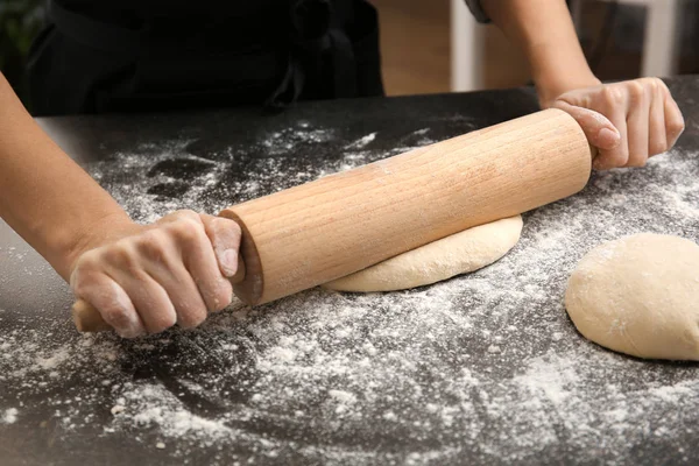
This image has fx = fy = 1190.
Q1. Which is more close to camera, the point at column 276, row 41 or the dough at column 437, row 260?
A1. the dough at column 437, row 260

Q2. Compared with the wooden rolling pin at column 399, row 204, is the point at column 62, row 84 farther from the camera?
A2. yes

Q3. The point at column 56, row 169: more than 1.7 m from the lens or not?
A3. no

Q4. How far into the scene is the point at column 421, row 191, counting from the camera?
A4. about 0.73 m

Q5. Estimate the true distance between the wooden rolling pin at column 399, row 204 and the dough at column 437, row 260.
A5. about 0.04 m

